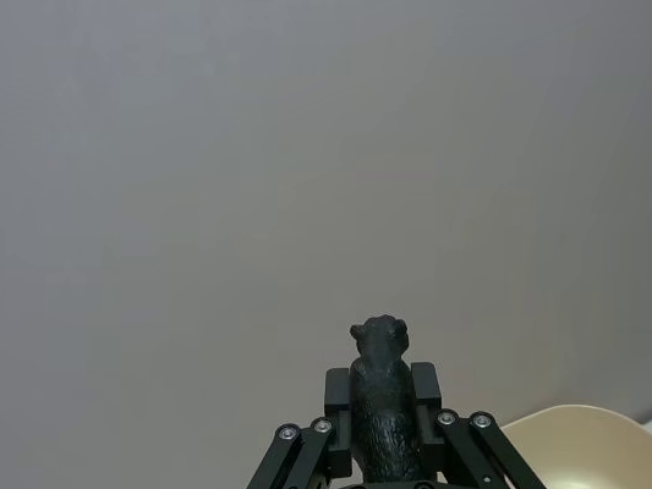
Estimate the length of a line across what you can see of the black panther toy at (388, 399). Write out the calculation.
True size: about 2.3 cm
Edges: (351, 407), (415, 395)
Size in pixels = sqrt((415 - 351)^2 + (407 - 395)^2) = 65 px
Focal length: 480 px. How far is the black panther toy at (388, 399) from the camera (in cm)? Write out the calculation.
Depth = focal length * true size / size in pixels = 480 * 2.3 / 65 = 17.0 cm
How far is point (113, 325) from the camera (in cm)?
21.4
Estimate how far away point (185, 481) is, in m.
0.266
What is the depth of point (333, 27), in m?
0.209
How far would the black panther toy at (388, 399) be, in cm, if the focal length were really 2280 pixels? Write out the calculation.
Depth = focal length * true size / size in pixels = 2280 * 2.3 / 65 = 80.7 cm
